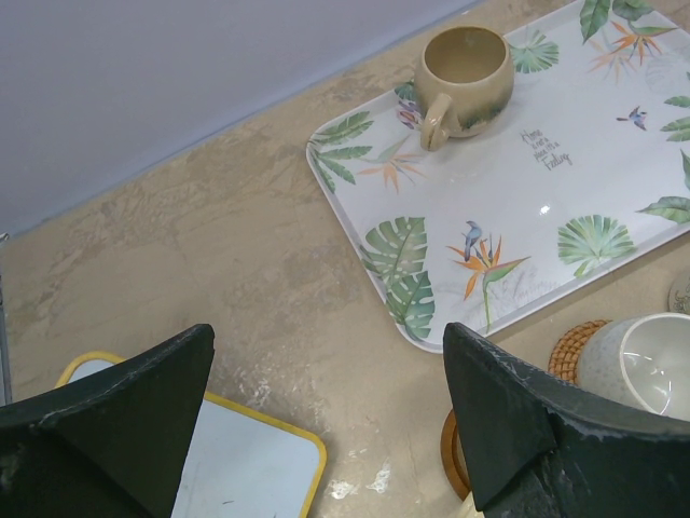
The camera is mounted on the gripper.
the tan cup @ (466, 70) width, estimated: 9 cm
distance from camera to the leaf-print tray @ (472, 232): 43 cm
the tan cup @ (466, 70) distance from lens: 46 cm
